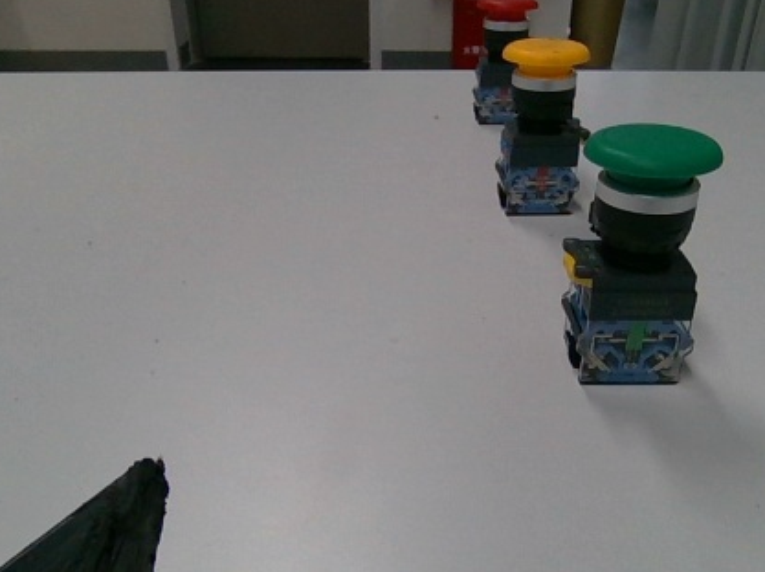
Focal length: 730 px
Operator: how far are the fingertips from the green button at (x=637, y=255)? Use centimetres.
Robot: It measures 14.0 cm.
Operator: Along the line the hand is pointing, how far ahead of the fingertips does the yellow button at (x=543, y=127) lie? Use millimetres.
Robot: 259 mm or so.
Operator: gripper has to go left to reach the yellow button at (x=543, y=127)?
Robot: No.
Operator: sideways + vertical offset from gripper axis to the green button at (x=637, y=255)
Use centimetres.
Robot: Shift 6.3 cm right and 2.3 cm down.
